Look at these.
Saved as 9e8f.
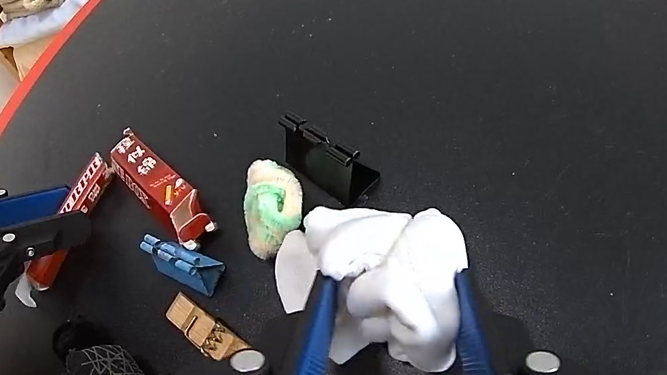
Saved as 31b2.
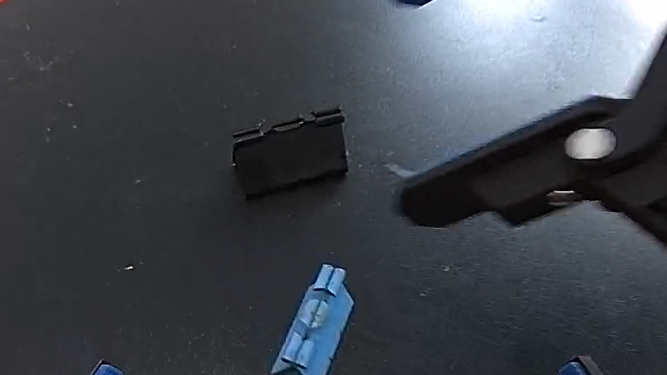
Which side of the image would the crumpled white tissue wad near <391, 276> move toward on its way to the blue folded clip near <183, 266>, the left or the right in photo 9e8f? left
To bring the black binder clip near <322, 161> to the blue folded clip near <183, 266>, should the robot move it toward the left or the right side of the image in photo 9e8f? left
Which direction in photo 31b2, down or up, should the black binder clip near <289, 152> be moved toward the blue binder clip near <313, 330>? down
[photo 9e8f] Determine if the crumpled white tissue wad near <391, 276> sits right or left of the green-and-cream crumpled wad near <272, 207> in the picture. right
